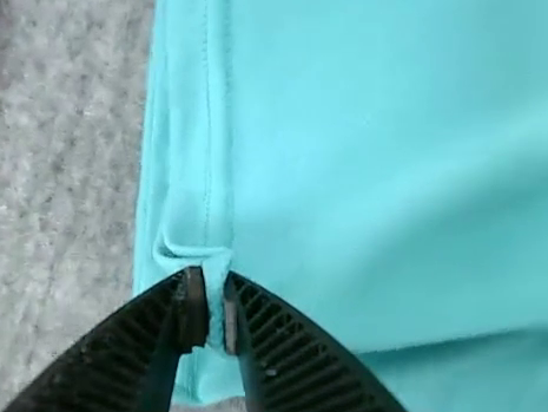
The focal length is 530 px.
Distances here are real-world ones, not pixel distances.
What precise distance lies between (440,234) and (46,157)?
0.12 meters

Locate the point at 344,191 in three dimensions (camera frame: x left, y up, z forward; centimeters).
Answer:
(-2.0, 0.4, 15.5)

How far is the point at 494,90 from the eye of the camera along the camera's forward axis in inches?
6.26

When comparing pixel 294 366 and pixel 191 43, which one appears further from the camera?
pixel 191 43

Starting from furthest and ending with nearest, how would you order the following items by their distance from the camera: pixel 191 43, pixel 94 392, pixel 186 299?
pixel 191 43
pixel 186 299
pixel 94 392

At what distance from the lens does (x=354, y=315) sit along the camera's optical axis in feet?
0.51

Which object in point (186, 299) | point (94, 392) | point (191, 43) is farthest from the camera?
point (191, 43)

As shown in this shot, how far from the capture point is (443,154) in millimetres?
157

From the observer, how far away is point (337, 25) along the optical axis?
155mm

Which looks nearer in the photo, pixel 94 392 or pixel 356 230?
pixel 94 392

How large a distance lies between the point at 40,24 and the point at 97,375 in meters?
0.12

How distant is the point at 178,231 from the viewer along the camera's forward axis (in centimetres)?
14.9

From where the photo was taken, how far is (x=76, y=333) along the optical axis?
0.17 m

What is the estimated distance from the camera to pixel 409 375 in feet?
0.54

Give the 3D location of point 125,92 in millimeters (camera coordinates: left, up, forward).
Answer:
(47, 36, 166)

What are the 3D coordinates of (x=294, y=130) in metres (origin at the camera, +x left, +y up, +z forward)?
(-0.006, 0.022, 0.155)

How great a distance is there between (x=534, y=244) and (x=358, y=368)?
3.56 inches

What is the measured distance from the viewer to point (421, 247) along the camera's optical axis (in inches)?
6.15

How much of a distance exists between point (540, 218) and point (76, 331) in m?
0.14

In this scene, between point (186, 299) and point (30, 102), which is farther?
point (30, 102)

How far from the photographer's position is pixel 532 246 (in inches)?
6.32

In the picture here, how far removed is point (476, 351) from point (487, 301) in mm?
17
